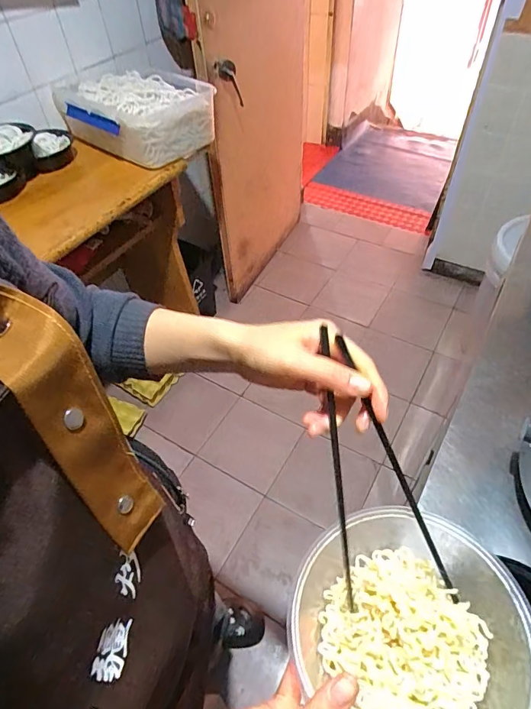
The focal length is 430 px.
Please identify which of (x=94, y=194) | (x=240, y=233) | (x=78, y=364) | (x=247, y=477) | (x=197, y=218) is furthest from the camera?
(x=197, y=218)

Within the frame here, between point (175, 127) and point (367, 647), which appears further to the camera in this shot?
point (175, 127)

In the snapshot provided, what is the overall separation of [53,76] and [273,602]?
1.658 m

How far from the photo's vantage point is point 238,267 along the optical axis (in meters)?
1.978

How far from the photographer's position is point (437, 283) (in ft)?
7.029

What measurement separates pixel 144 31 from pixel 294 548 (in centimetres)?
178.3

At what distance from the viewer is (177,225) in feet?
4.513

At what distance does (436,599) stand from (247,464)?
126.8cm

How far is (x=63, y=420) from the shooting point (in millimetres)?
216

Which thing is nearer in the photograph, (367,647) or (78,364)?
(78,364)

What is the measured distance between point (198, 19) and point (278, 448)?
1407 millimetres

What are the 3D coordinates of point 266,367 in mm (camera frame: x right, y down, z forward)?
(1, 10, 348)

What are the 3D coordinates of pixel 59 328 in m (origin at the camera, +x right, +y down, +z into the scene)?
(-0.101, -0.013, 0.208)

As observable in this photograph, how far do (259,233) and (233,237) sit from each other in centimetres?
19.1

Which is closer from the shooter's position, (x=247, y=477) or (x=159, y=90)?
(x=159, y=90)

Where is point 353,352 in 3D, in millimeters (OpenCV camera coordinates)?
(71, -2, 343)

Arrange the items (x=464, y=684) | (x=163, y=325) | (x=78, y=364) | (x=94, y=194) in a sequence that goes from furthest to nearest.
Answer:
(x=94, y=194)
(x=163, y=325)
(x=464, y=684)
(x=78, y=364)

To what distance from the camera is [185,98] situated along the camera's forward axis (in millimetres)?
1134

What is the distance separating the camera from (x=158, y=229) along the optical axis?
1375 millimetres

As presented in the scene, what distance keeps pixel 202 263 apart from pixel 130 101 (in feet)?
2.825

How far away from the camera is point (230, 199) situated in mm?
1817

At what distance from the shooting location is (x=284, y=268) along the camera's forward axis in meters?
2.287

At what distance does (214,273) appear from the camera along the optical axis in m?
2.077
